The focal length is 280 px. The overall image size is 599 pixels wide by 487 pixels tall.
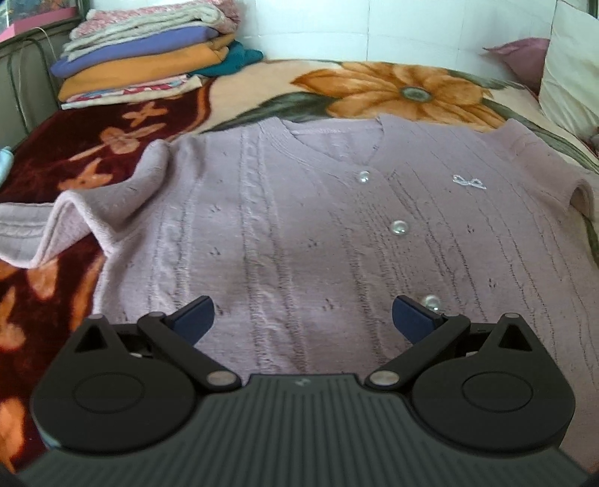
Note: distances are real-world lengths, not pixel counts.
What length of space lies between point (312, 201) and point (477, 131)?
0.29 m

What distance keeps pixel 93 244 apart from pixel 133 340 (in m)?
0.19

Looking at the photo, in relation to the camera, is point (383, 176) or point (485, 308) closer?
point (485, 308)

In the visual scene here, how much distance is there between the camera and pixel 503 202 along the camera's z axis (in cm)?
22.5

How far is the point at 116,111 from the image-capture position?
1.516ft

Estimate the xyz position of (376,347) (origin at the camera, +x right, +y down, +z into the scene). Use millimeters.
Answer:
(42, 67, 146)

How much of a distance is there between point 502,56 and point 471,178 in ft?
2.73

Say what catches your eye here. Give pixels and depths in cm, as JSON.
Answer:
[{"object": "lilac knitted cardigan", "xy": [300, 210], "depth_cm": 22.7}]

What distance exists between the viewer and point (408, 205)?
0.22m

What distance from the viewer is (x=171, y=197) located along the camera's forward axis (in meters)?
0.24

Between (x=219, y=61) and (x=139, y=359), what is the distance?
61.0 centimetres

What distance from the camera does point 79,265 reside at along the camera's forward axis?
18.6cm

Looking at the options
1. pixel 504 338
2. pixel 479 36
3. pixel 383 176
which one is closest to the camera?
pixel 504 338

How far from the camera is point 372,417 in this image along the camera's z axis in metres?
0.05

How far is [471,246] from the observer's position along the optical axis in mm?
194

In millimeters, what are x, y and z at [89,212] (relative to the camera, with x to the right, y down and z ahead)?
(-166, -14, 169)

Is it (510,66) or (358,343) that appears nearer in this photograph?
(358,343)

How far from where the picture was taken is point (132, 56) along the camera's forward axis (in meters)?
0.45
